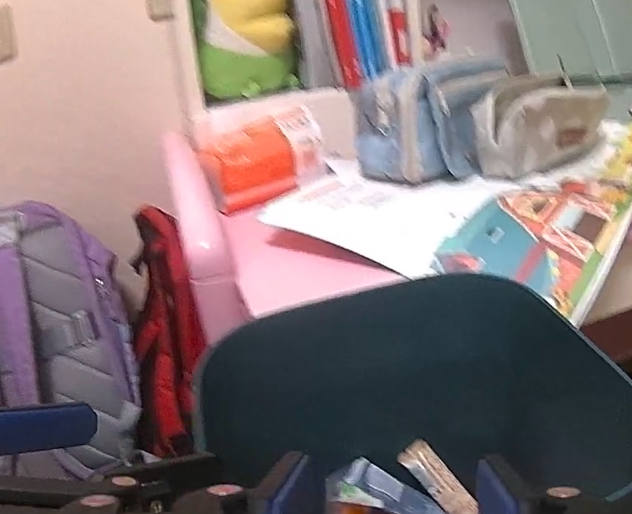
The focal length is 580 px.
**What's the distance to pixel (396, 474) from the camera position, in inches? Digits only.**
17.5

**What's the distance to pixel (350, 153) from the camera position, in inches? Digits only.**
29.0

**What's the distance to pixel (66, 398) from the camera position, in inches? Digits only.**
29.1

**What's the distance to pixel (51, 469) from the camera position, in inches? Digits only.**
28.9

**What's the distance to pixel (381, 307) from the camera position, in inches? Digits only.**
15.1

